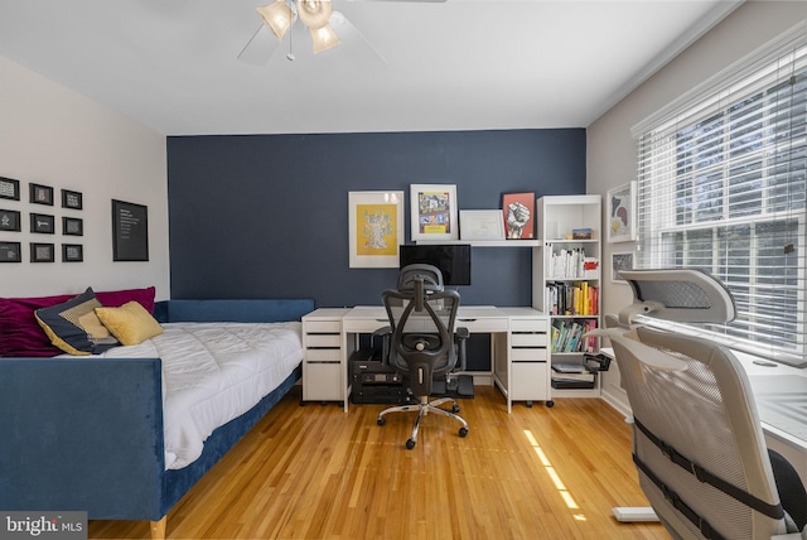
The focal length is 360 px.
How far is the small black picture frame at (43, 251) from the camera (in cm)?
249.0
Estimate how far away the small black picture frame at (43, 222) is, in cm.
249.8
